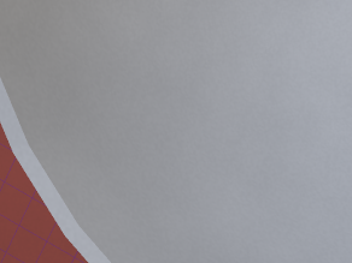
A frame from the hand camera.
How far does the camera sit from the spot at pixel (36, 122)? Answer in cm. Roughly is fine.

12

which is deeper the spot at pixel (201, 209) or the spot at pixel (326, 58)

spot at pixel (326, 58)

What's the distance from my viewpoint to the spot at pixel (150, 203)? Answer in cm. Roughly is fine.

13

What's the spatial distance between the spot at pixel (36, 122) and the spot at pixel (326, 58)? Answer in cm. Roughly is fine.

7

